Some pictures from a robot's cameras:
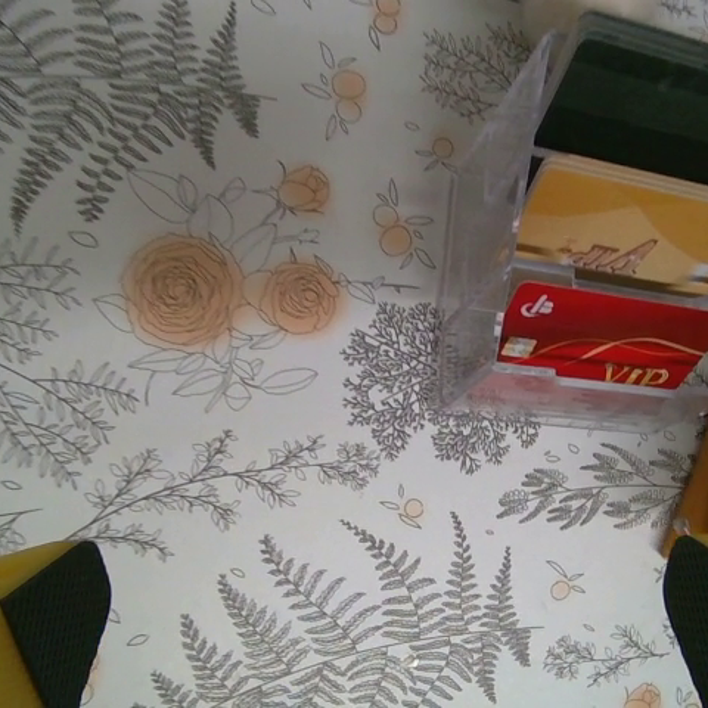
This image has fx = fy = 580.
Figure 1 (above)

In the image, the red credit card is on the right.
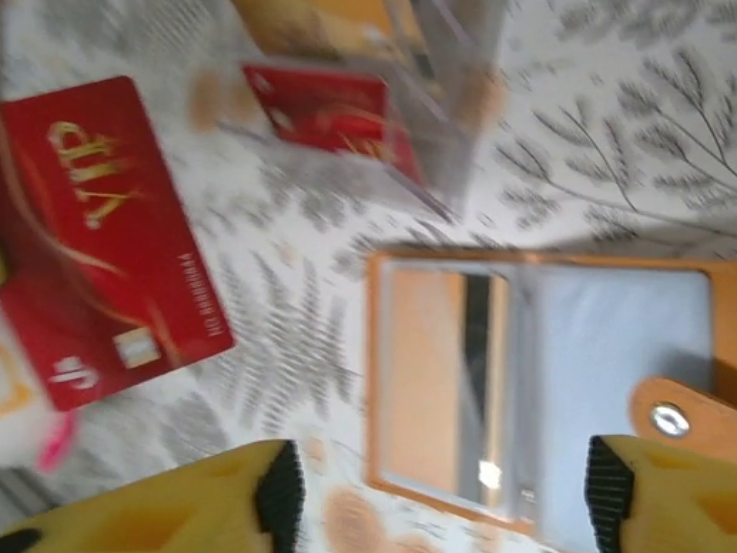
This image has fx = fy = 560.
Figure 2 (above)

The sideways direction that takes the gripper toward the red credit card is left.
